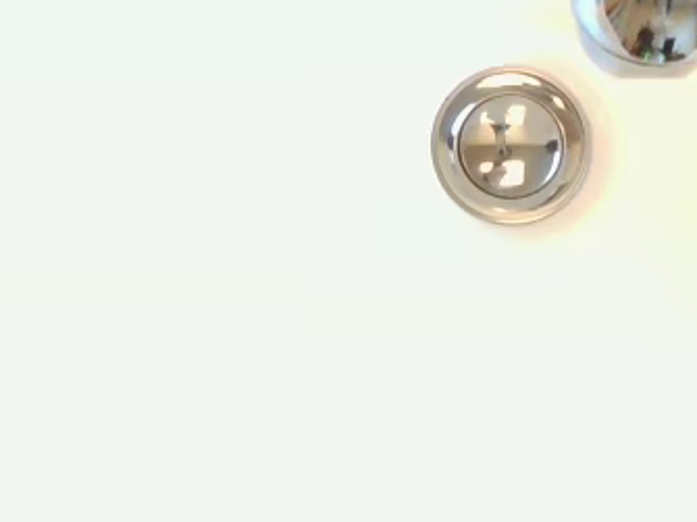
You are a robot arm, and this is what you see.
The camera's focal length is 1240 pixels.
Q1. If I'm looking through this camera, how far away is the drain at pixel (512, 142) in cm?
A1. roughly 48.4 centimeters

Q2. I'd like the distance from the camera to the spot at pixel (1, 381). Give it in cm.
A2. roughly 48.1 centimeters

Q3. What depth would a depth sensor at the camera report for the spot at pixel (456, 65) in cm?
A3. roughly 48.7 centimeters

Q4. How far from the spot at pixel (1, 381) is the spot at pixel (475, 100) in cm?
A4. roughly 21.4 centimeters

Q5. distance camera the spot at pixel (1, 371)
Give it in cm.
A5. roughly 48.1 centimeters

Q6. Range to the spot at pixel (517, 98) in cm?
A6. roughly 48.5 centimeters

